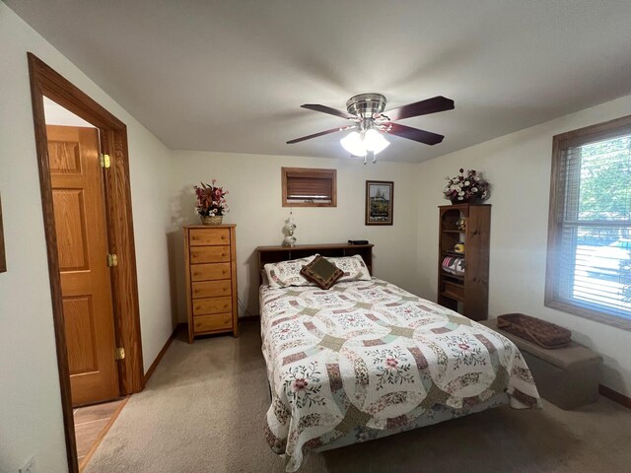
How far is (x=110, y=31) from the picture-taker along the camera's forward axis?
3.82ft

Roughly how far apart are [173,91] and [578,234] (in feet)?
11.4

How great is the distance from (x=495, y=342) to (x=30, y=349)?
8.16 ft

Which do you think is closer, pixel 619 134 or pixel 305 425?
pixel 305 425

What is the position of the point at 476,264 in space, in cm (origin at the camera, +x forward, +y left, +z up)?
(293, -189, -33)

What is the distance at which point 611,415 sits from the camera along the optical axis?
1802mm

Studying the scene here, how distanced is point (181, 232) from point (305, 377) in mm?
2741

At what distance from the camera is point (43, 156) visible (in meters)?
1.20

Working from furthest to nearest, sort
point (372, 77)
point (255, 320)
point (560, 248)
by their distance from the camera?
1. point (255, 320)
2. point (560, 248)
3. point (372, 77)

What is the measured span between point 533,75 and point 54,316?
3024 mm

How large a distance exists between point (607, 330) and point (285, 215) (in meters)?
3.33

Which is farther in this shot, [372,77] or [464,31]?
[372,77]

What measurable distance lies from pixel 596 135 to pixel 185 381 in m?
4.04

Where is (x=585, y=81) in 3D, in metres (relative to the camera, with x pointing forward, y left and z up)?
(1.64, -1.78, 1.02)

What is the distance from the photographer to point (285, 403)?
1.28 m

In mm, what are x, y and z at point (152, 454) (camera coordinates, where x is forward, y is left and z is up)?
(1519, 993, -1329)

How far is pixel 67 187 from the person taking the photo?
1795 mm

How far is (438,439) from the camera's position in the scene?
1.61 m

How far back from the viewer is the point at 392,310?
211 cm

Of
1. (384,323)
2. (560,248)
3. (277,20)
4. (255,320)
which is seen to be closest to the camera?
(277,20)

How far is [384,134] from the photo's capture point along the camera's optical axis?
237 cm

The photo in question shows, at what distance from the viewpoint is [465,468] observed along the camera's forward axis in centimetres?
142

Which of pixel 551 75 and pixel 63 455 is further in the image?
pixel 551 75
